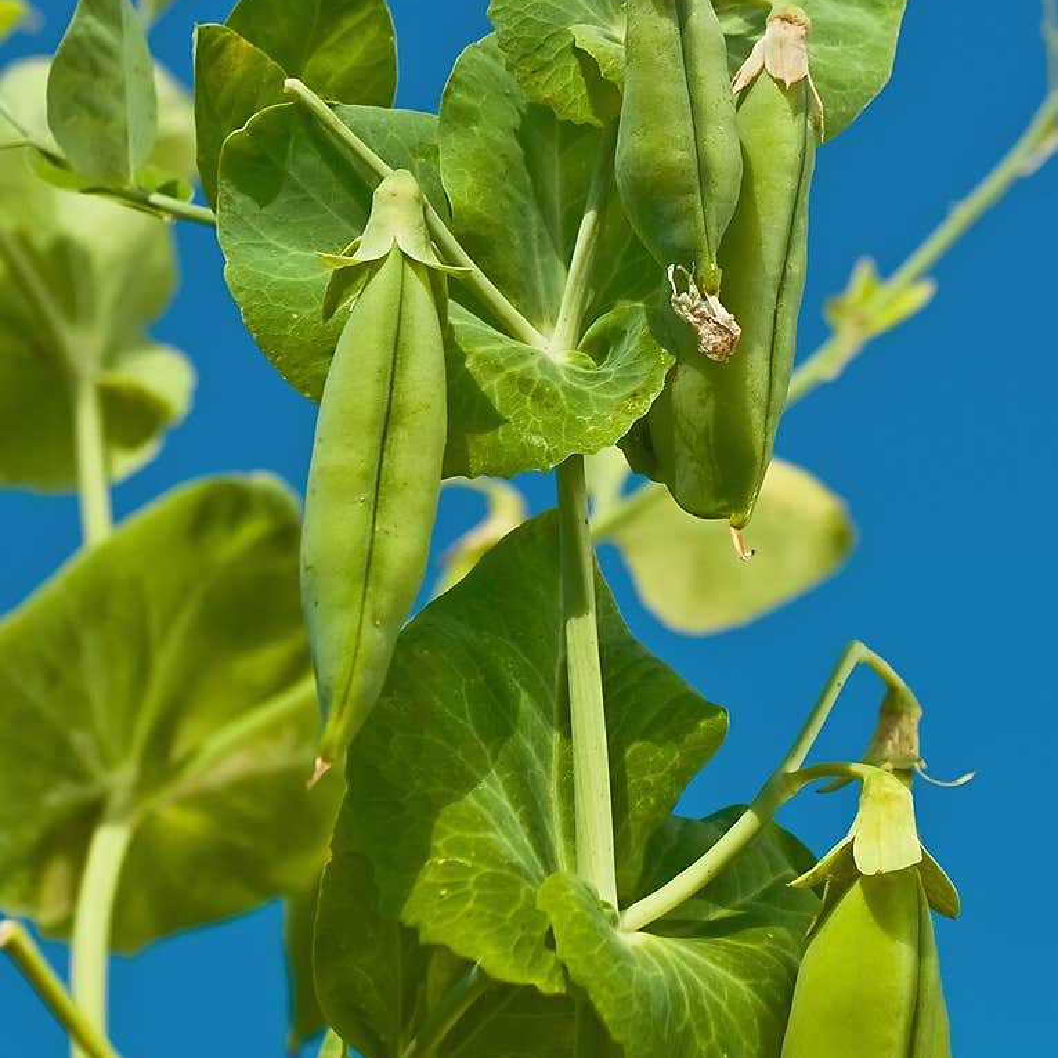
closer one (the green pea pod seen at <376, 465>, pixel <569, 179>): green pea pod seen at <376, 465>
measured depth of pixel <551, 195> (metres): 0.41
the green leaf seen at <509, 758> z-depth (metres): 0.37
the green stem seen at <587, 822> camera distance (metres): 0.37
